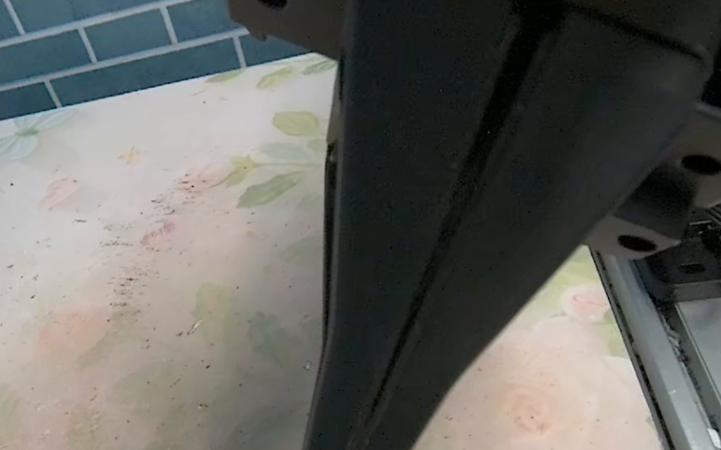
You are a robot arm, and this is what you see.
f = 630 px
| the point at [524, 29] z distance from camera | 3.6 inches |
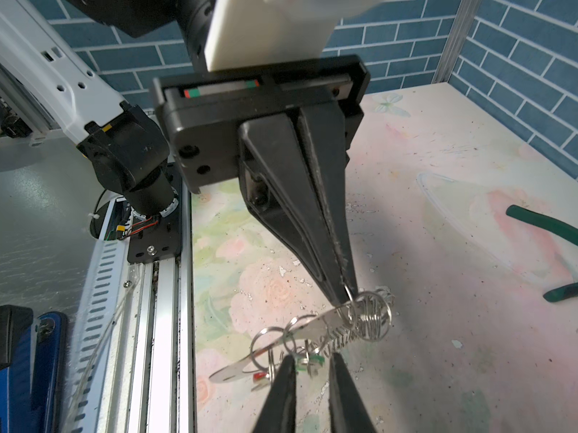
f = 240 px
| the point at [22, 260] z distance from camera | 15.2 inches |
